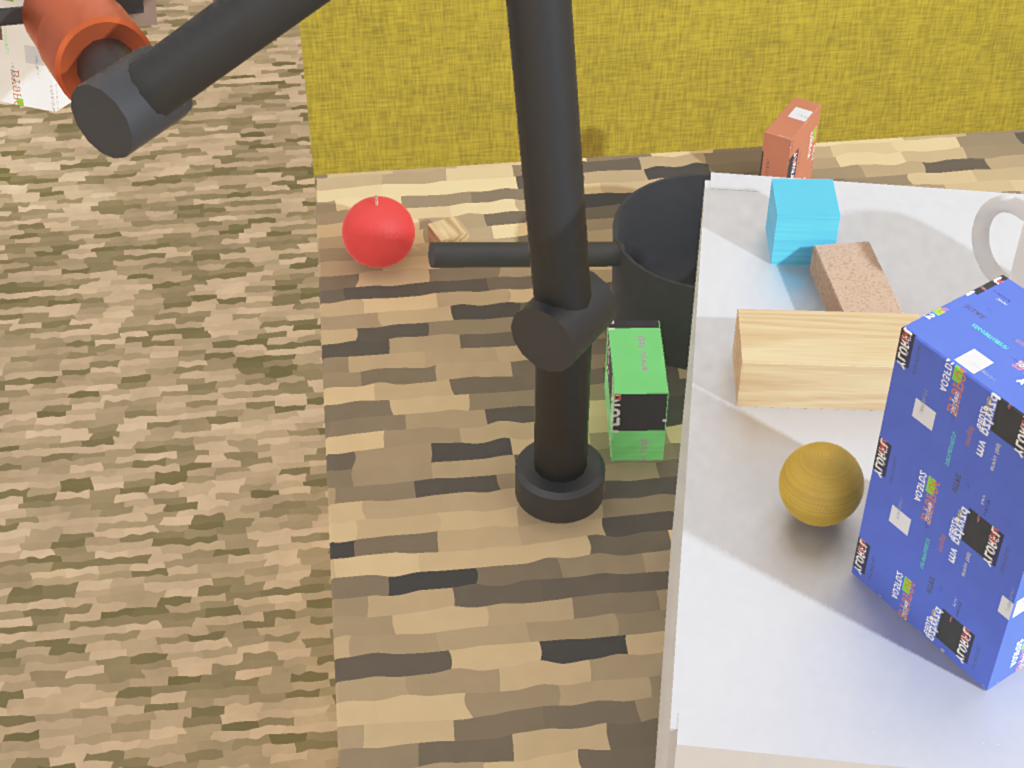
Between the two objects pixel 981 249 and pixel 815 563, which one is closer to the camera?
pixel 815 563

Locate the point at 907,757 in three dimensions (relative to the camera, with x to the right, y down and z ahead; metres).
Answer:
(0.177, 0.167, 0.743)

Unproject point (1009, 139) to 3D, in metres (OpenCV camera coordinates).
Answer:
(0.521, -0.256, 1.740)

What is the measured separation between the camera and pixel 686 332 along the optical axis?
1441 mm

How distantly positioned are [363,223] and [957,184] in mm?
607

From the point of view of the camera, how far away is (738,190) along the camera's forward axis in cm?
106.6

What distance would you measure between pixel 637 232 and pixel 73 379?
113.1cm

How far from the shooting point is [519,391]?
1450 millimetres

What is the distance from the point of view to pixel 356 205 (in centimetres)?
155.5

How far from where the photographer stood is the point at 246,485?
2.223 meters

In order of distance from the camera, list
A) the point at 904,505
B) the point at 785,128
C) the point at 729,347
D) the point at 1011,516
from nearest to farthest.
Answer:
the point at 1011,516, the point at 904,505, the point at 729,347, the point at 785,128

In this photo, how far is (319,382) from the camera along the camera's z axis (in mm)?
2375

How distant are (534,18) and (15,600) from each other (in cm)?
130.0

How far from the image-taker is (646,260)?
1.571m

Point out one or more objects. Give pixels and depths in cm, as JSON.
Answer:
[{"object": "ball", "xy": [821, 484], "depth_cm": 81.9}]

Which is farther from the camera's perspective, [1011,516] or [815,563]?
[815,563]

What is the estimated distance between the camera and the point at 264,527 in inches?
85.28

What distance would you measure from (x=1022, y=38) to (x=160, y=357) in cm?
125.8
